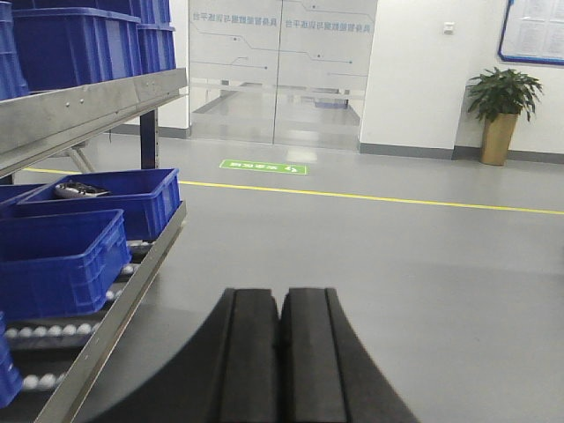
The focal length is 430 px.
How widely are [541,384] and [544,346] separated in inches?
9.38

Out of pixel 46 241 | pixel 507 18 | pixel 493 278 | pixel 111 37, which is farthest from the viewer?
pixel 507 18

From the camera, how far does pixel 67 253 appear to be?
1.261 m

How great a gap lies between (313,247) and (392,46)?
2746 mm

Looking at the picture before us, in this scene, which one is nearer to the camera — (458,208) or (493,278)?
(493,278)

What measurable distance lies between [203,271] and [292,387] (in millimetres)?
1990

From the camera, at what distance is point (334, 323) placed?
10.4 cm

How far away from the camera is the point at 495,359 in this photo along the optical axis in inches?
61.47

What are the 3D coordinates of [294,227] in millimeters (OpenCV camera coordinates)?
(125, 207, 2570)

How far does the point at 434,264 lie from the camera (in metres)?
2.226

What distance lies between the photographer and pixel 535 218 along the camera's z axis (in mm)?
2953

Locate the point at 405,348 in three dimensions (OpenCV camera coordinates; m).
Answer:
(0.481, 0.567, 1.589)

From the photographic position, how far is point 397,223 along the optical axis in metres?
2.729

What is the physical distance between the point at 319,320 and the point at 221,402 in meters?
0.034

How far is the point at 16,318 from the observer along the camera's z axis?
41.06 inches

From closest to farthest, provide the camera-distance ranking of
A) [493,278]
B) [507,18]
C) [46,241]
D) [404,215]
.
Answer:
[46,241]
[493,278]
[404,215]
[507,18]

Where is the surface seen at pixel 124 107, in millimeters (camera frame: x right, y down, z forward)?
(-363, -208, 1058)

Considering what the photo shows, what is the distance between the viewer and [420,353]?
1.566 m

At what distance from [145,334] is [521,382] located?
1303 mm

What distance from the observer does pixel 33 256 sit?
1.244m

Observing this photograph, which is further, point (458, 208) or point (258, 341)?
point (458, 208)

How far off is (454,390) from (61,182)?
153.9 centimetres

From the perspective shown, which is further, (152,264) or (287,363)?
(152,264)
